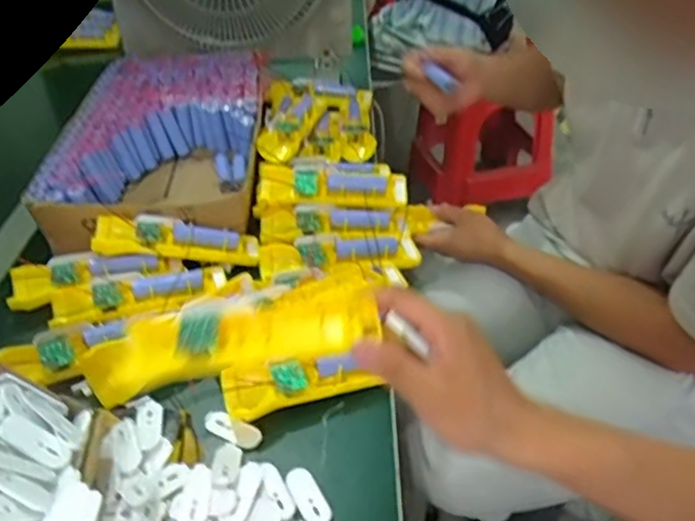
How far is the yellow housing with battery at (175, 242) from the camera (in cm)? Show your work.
Edges: (93, 234), (259, 246)
True span ≈ 17.5 cm
Apparent span = √((259 - 93)² + (246 - 234)²) = 166 px
Focal length ≈ 640 px
Distance = focal length × true span / apparent span = 640 × 17.5 / 166 = 67.5 cm
